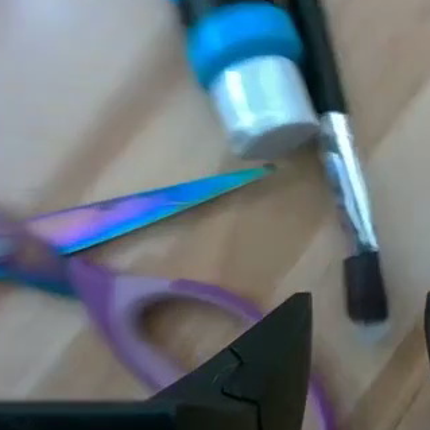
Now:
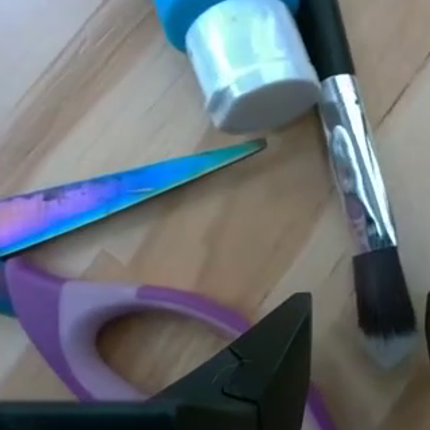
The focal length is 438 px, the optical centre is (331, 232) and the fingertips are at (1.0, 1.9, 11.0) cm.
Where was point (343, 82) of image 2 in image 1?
[336, 119]
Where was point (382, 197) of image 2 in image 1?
[366, 211]
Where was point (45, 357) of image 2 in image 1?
[99, 335]
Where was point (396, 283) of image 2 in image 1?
[377, 281]
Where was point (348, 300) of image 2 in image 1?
[338, 293]
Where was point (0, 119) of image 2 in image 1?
[65, 145]
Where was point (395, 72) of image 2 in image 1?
[382, 107]
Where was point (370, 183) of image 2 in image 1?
[356, 200]
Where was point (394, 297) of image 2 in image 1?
[374, 292]
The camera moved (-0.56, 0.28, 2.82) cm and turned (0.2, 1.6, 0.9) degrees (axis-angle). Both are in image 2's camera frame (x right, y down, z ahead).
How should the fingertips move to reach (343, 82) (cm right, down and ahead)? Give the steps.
In image 1: (336, 119)
Lens distortion: small
With the camera's turn undone = (336, 119) rotated by (-0.2, -1.6, -0.9) degrees = (322, 121)
Shift in y = 121 - 82 = 39 px
Pixels from centre = 121 - 232 = -111 px
Depth = (focal length * move down - pixels from centre * move ahead) / shift = (438 * 0.28 - (-111) * 2.82) / 39 = (122.64 - (-313.02)) / 39 = 435.66 / 39 = 11.2 cm
Right of the camera = (x - centre x) * depth / focal length = (343 - 331) * 11.2 / 438 = 0.3 cm
Down from the camera = (y - centre y) * depth / focal length = (82 - 232) * 11.2 / 438 = -3.8 cm
Offset = (right, down, depth) - fingertips = (0.3, -3.8, 11.2) - (1.0, 1.9, 11.0) = (-0.7, -5.7, 0.2) cm
Between the fingers? no
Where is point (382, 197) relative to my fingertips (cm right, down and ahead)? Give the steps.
In image 1: (366, 211)
Lens distortion: small
With the camera's turn undone = (366, 211) rotated by (-0.2, -1.6, -0.9) degrees = (353, 212)
Shift in x = 353 - 382 = -29 px
Pixels from centre = 353 - 331 = 22 px
Depth = (focal length * move right - pixels from centre * move ahead) / shift = (438 * (-0.56) - 22 * 2.82) / (-29) = (-245.28 - 62.04) / (-29) = -307.32 / (-29) = 10.6 cm
Right of the camera = (x - centre x) * depth / focal length = (382 - 331) * 10.6 / 438 = 1.2 cm
Down from the camera = (y - centre y) * depth / focal length = (197 - 232) * 10.6 / 438 = -0.8 cm
Offset = (right, down, depth) - fingertips = (1.2, -0.8, 10.6) - (1.0, 1.9, 11.0) = (0.2, -2.7, -0.4) cm
Between the fingers? no
